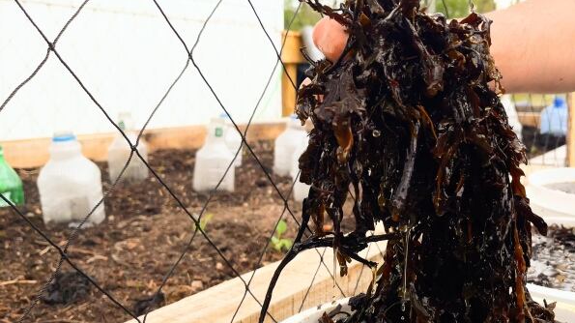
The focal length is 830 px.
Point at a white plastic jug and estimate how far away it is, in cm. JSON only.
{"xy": [70, 184], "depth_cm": 182.4}
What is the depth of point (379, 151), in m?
0.806
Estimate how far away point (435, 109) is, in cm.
79.8
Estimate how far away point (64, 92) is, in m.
2.615
